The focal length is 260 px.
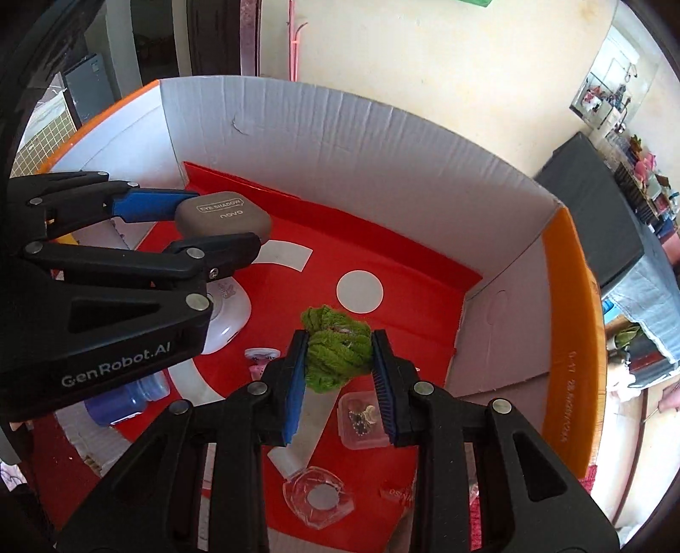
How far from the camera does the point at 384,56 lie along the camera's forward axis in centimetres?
65.5

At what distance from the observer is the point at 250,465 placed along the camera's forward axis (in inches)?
1.75

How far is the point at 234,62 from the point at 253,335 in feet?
2.96

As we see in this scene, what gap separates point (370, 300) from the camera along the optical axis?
0.18 metres

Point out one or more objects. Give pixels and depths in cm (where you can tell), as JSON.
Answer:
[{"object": "blue bottle", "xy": [128, 398], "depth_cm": 10.1}, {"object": "case", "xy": [223, 217]}, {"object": "clear flask", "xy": [317, 496]}, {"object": "green knitted ball", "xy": [336, 351], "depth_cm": 10.3}, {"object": "small clear box", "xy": [361, 419]}]

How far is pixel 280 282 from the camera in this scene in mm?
176

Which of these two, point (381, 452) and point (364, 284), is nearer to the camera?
point (381, 452)

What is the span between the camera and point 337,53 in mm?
638

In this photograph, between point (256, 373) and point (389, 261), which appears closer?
point (256, 373)

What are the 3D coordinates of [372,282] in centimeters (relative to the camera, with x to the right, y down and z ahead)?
(2.4, 0.6, 18.6)

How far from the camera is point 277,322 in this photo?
16.2cm

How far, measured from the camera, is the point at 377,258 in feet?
0.64

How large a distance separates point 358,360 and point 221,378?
0.301 feet

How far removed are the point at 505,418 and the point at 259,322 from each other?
143 millimetres

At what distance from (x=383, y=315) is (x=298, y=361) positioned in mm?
95

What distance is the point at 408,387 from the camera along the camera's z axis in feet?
0.24

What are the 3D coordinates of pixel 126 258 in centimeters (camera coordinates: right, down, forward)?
(-7.7, -0.6, 7.4)

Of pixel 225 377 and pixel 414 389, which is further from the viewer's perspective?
pixel 225 377
